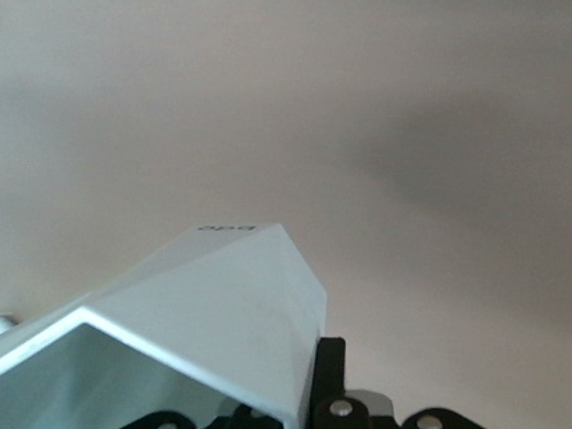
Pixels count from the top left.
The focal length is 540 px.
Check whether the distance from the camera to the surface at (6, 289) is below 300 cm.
yes
